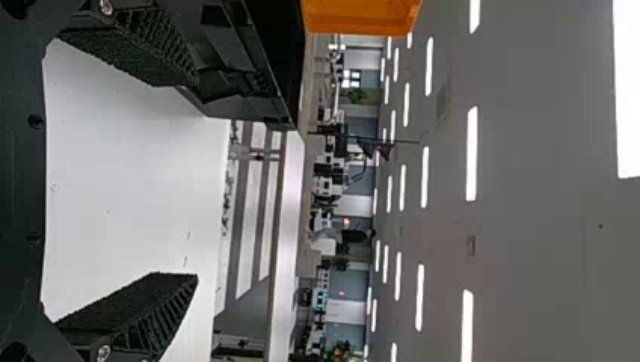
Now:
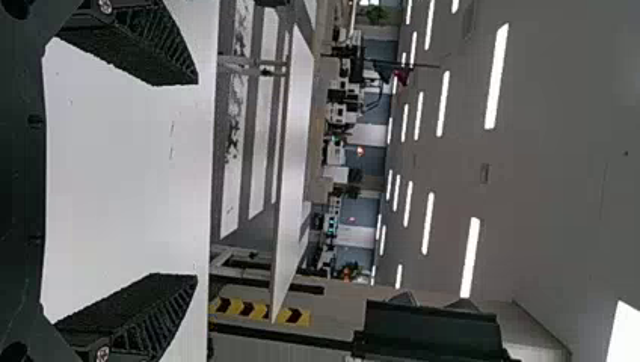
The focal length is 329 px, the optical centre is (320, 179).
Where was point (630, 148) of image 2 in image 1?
[603, 221]
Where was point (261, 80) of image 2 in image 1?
[251, 163]
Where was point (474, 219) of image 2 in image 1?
[467, 292]
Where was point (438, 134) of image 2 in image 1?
[422, 206]
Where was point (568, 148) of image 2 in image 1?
[547, 220]
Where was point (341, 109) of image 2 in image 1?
[327, 182]
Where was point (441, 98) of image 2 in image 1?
[423, 171]
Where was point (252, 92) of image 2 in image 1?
[243, 173]
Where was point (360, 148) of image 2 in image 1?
[346, 219]
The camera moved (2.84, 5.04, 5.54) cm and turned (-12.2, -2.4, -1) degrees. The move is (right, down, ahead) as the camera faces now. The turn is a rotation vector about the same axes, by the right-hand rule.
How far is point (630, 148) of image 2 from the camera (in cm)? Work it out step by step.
Match in image 1: (603, 221)
Lens distortion: small
Without the rotation = (603, 221) rotated by (12.2, 2.4, 1) degrees = (626, 156)
Parallax in y = 156 − 148 = 8 px, too small to triangulate
Depth by eye ≈ 202.1 cm
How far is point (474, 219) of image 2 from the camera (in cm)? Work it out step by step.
Match in image 1: (467, 292)
Lens distortion: small
Without the rotation = (467, 292) rotated by (12.2, 2.4, 1) degrees = (475, 222)
Parallax in y = 222 − 219 = 3 px, too small to triangulate
Depth by eye ≈ 428.8 cm
